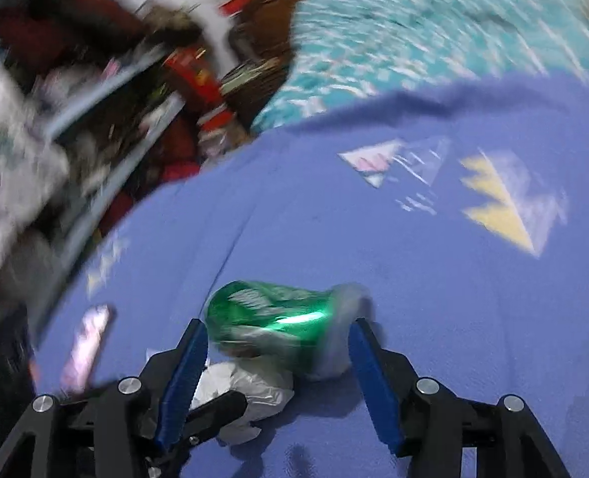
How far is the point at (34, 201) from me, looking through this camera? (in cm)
Looks like 67 centimeters.

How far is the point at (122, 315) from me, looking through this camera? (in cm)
Looks like 35 centimeters.

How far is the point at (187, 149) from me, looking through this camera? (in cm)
Looks like 182 centimeters.

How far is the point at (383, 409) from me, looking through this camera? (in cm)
Looks like 7 centimeters.

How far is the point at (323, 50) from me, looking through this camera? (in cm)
Looks like 85 centimeters.

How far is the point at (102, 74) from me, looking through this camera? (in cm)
Looks like 119 centimeters.

